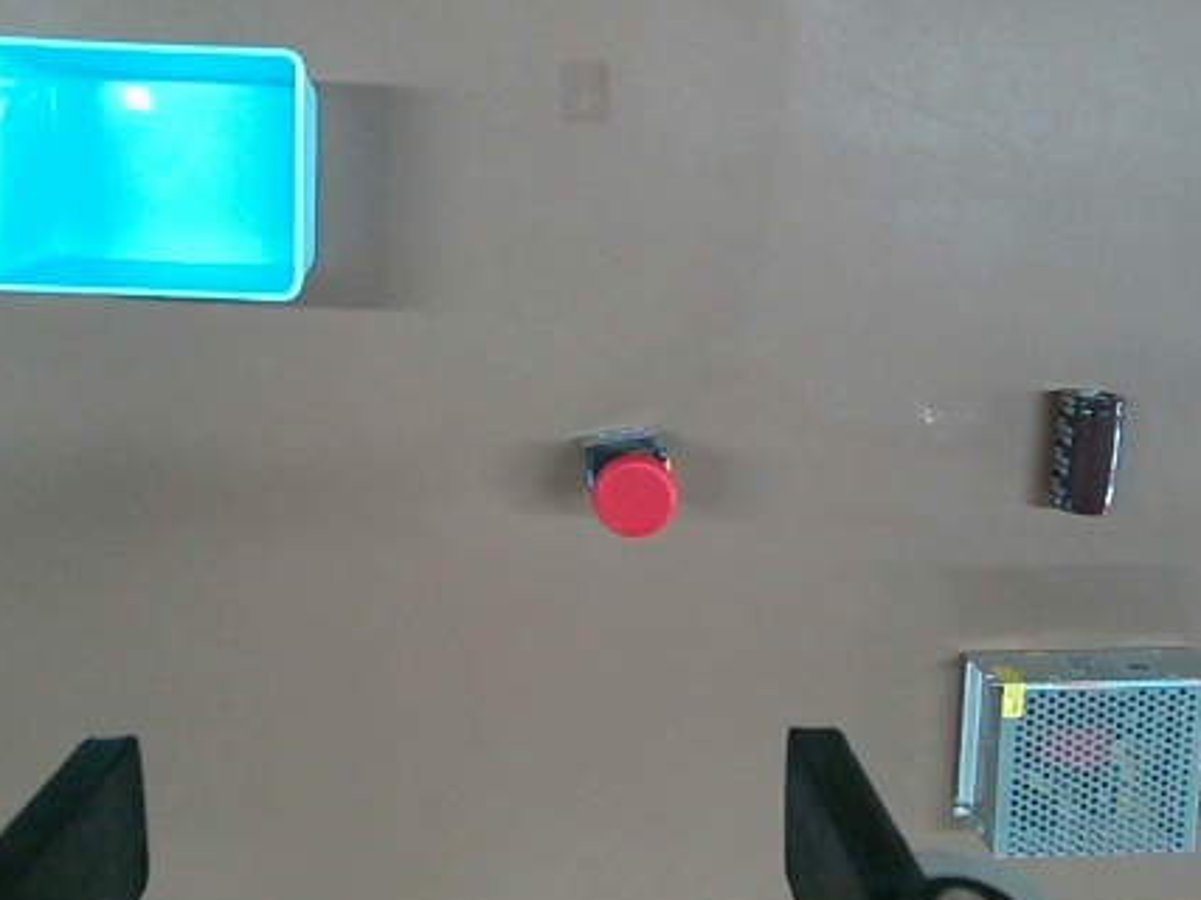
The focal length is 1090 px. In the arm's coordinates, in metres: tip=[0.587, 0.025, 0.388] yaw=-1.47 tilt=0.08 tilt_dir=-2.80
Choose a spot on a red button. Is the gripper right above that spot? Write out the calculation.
Red button: pixel (637, 487)
Spot straight below the gripper: (506, 343)
Offset right in the image ≈ 0.058 m
Offset up in the image ≈ -0.055 m
Image right, in the arm's axes = (cos(yaw), sin(yaw)) = (cos(-1.47), sin(-1.47)) = (0.101, -0.995)
Image up, in the arm's axes = (-sin(yaw), cos(yaw)) = (0.995, 0.101)
Move = offset right × image right + offset up × image up = 0.058 × (0.101, -0.995) + (-0.055) × (0.995, 0.101) = (-0.049, -0.063) m
Target = tip + move = (0.587, 0.025) + (-0.049, -0.063) = (0.538, -0.038) m
Distance to move = √((-0.049)² + (-0.063)²) = 0.080 m
Lined up (within 0.02 m)? 0.080 ≥ 0.02, so no
